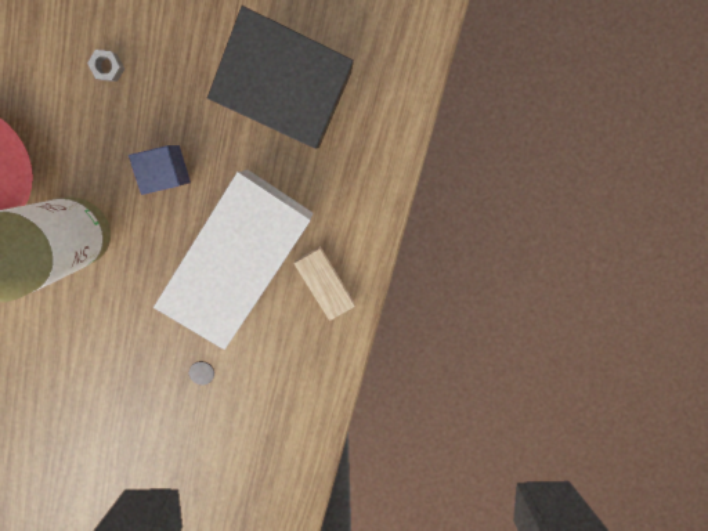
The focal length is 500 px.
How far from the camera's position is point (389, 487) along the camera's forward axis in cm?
153.2

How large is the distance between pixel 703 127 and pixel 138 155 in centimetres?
144.5

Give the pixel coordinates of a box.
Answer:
[280, 78]

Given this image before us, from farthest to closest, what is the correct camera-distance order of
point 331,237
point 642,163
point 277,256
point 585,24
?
1. point 642,163
2. point 585,24
3. point 331,237
4. point 277,256

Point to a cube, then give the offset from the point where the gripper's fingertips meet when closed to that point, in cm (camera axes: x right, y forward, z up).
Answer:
(159, 169), offset (-13.7, 25.3, 11.8)

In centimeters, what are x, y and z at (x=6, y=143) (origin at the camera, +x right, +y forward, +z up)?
(-25.8, 37.4, 9.1)

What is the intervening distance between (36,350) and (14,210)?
157 millimetres

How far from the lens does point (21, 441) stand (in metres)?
0.438

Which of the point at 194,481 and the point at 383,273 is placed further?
the point at 194,481

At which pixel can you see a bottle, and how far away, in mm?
[49, 244], 314 mm

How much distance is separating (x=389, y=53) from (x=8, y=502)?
505 millimetres

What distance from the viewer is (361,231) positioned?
402 mm

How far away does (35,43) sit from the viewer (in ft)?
1.193

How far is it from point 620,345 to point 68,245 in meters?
1.479

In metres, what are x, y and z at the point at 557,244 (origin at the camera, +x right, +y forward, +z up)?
(0.553, 1.367, 0.058)

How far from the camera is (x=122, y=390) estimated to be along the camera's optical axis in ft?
1.408

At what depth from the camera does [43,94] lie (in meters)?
0.372

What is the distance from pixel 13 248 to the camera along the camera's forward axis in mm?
290

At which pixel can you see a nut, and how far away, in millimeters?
(97,65), 363 millimeters

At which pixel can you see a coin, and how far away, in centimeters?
(201, 372), 42.5 centimeters

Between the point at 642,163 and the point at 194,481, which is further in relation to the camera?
the point at 642,163

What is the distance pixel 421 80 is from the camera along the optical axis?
37.7 cm

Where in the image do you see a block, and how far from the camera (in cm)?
(324, 282), 39.9 cm
